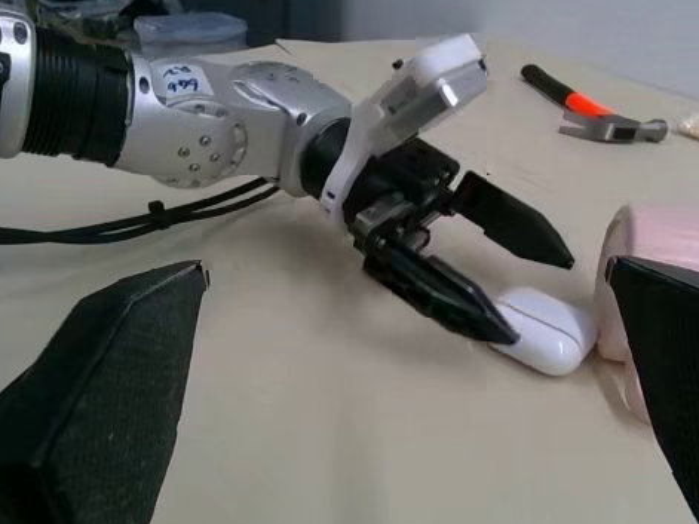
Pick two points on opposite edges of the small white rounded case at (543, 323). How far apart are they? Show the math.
Actual size ≈ 3.5 cm
Edges: (525, 363), (555, 299)
Size in pixels = √((555 − 525)² + (363 − 299)²) = 71 px
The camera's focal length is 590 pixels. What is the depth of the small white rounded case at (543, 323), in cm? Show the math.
Depth = focal length × actual size / size in pixels = 590 × 3.5 / 71 = 29.1 cm
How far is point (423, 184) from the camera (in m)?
0.280
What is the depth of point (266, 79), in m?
0.300
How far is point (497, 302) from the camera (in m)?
0.290
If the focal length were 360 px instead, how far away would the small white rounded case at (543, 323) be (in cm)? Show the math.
Depth = focal length × actual size / size in pixels = 360 × 3.5 / 71 = 17.7 cm
